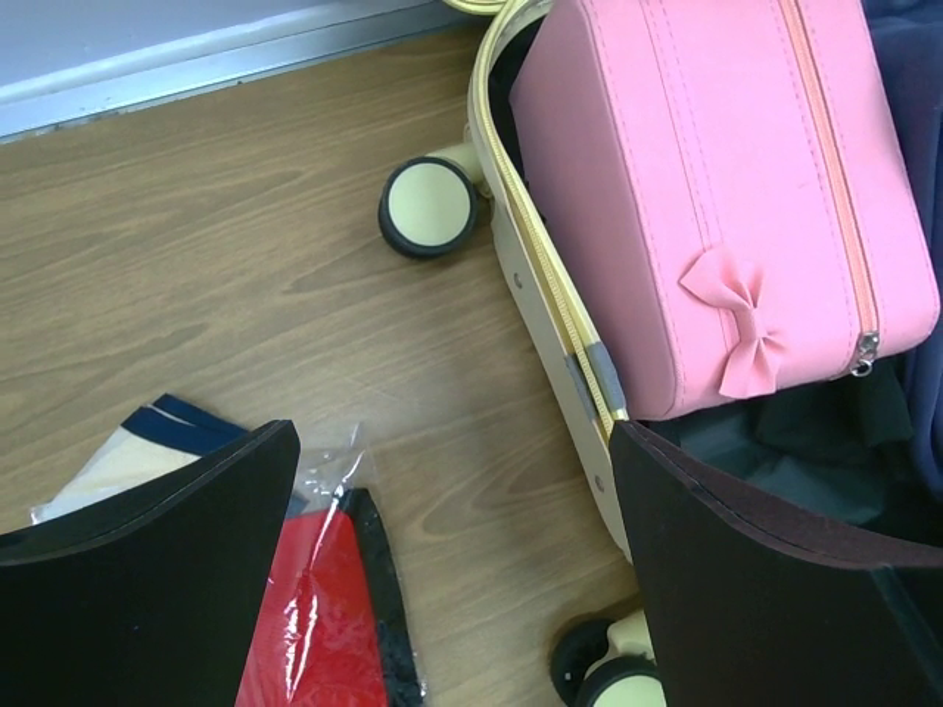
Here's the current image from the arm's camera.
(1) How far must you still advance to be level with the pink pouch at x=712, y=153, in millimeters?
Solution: About 138 mm.
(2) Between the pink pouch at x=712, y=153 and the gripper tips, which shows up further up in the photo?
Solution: The pink pouch at x=712, y=153.
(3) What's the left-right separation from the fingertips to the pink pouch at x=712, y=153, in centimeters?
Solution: 10.5 cm right.
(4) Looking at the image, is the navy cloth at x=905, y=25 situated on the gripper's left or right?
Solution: Right.
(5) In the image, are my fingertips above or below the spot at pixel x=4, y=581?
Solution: Above.
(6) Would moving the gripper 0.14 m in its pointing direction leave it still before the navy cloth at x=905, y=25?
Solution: Yes.
